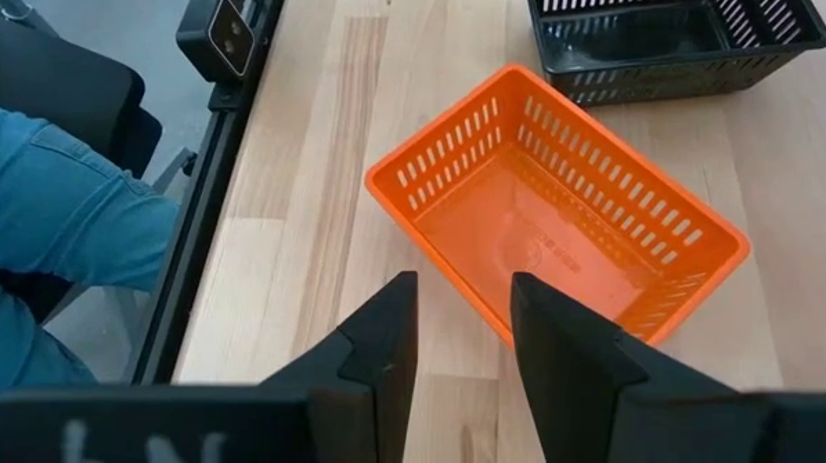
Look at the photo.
Question: Measured only along the gripper's pointing direction, how far away from the fingertips is the orange basket @ [563, 228] in mm? Number only.
Answer: 156

Question: Give me the side offset to the orange basket @ [563, 228], measured from the fingertips. Use mm. Number only. Count left as positive.
Answer: -75

